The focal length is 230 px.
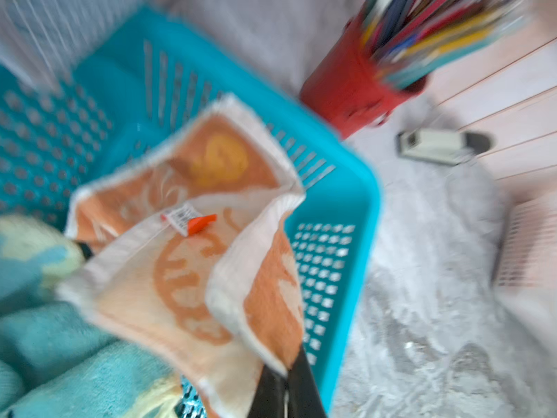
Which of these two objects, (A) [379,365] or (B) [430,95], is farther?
(B) [430,95]

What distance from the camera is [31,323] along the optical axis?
6.44 inches

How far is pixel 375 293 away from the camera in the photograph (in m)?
0.321

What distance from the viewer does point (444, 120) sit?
419 millimetres

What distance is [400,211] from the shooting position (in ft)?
1.163

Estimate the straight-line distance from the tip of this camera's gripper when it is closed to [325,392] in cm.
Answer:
9.3

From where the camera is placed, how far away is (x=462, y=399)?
36.3 centimetres

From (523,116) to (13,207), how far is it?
633 mm

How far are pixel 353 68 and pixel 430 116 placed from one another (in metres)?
0.274

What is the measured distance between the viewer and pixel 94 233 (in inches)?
7.01

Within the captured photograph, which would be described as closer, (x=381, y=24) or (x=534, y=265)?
(x=381, y=24)

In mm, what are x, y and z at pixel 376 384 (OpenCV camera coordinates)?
(134, 222, 305)

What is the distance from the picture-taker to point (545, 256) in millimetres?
356

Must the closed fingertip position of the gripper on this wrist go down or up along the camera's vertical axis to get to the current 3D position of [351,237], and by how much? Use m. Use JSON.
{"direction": "up", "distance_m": 0.030}

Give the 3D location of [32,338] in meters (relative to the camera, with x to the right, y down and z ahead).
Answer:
(-0.167, 0.083, 0.163)

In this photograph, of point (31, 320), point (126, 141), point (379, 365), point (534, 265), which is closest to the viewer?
point (31, 320)

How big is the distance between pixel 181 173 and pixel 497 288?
54.6 centimetres

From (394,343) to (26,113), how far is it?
43.1cm

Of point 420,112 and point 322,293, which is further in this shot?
point 420,112

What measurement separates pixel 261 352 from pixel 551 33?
48.8cm

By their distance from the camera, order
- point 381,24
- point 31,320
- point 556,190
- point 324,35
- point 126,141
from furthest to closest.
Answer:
point 556,190 → point 324,35 → point 126,141 → point 381,24 → point 31,320

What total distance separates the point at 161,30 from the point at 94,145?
0.384ft

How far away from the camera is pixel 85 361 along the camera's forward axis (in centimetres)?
16.8

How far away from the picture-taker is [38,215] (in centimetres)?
18.2

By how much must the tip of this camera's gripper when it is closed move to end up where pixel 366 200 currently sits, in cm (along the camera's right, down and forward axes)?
(7.3, -6.0, 10.5)

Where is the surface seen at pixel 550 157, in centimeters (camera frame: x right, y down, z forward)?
(47.8, -8.5, 39.4)

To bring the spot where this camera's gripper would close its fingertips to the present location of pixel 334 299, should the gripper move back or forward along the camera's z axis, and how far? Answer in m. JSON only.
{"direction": "forward", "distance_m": 0.086}
